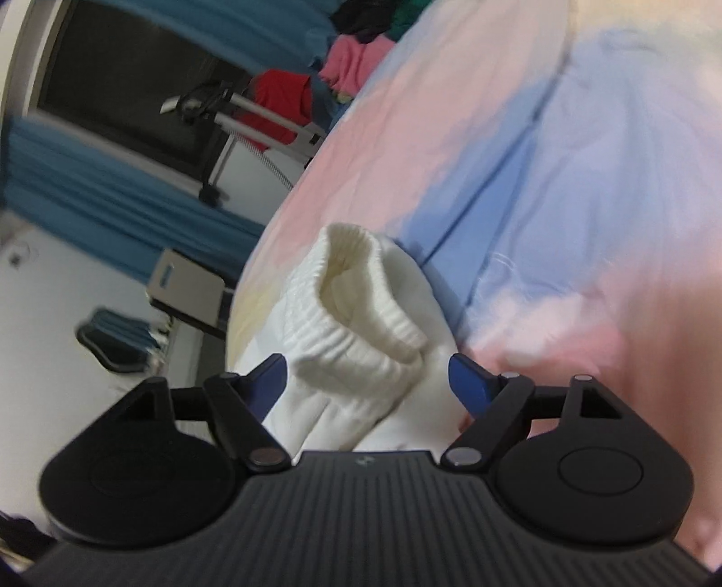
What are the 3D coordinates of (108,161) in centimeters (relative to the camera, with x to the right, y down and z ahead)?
(-147.2, -68.7, 140.1)

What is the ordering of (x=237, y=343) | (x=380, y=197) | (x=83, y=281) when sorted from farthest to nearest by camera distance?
1. (x=83, y=281)
2. (x=237, y=343)
3. (x=380, y=197)

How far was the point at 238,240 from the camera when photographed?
1.89 m

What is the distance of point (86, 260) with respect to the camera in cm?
169.6

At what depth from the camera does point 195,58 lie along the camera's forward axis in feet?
4.32

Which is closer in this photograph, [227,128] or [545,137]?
[545,137]

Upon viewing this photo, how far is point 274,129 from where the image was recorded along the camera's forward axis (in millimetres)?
1293

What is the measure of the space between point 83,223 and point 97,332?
0.74 metres

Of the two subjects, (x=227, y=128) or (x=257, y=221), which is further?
(x=257, y=221)

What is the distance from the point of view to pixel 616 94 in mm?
170

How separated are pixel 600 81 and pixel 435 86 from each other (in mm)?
258

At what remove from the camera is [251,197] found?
184.1cm

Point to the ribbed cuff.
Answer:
(361, 307)

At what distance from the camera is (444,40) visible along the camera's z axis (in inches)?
16.71

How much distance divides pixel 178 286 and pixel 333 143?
1.12 meters

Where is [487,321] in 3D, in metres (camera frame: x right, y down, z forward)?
(0.079, 0.026, 0.214)

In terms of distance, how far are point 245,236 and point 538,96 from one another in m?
1.87

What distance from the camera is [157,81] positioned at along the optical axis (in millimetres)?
1350
